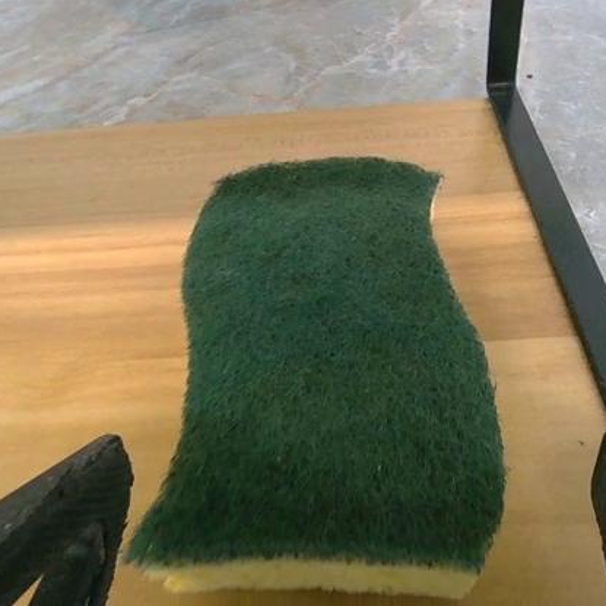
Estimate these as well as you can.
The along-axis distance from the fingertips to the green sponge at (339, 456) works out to 10 mm.
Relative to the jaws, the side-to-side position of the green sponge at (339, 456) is 4 mm to the left.
